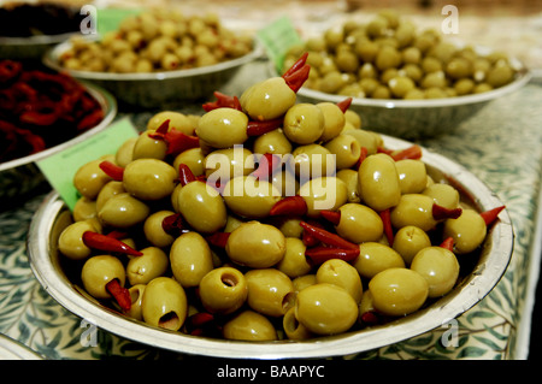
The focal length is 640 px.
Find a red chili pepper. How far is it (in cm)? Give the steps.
Location: (109, 243)
Endpoints: (83, 236), (142, 253)
Apparent size = √((142 - 83)² + (253 - 236)²) = 61 px
Physical size ≈ 3.3 cm
Depth = focal length · physical size / apparent size = 640 · 3.3 / 61 = 34.6 cm
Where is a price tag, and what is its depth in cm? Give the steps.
Location: (83, 155)
Endpoints: (49, 183), (130, 122)
Apparent size = √((130 - 49)² + (183 - 122)²) = 101 px
Physical size ≈ 6.6 cm
Depth = focal length · physical size / apparent size = 640 · 6.6 / 101 = 41.8 cm
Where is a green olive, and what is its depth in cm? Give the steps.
Location: (325, 308)
Endpoints: (296, 302), (357, 315)
Apparent size = √((357 - 296)² + (315 - 302)²) = 62 px
Physical size ≈ 2.9 cm
Depth = focal length · physical size / apparent size = 640 · 2.9 / 62 = 29.9 cm
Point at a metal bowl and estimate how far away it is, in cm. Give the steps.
Location: (284, 348)
Endpoints: (53, 297), (505, 269)
Apparent size = √((505 - 53)² + (297 - 269)²) = 453 px
Physical size ≈ 21.5 cm
Depth = focal length · physical size / apparent size = 640 · 21.5 / 453 = 30.4 cm
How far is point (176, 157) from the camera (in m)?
0.370
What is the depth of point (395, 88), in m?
0.558
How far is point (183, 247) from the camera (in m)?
0.331
